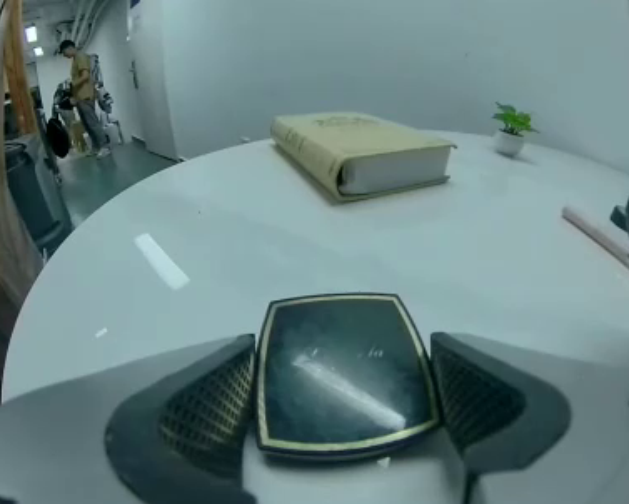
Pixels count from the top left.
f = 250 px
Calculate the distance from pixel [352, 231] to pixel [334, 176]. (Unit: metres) 0.053 m
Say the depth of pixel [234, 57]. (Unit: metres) 1.292 m
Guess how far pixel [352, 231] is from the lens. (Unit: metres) 0.205 m
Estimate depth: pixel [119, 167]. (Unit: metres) 2.762 m
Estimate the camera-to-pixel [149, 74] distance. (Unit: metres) 2.172 m
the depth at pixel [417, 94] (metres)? 0.780 m
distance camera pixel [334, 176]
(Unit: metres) 0.214 m
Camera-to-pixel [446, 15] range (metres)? 0.555 m
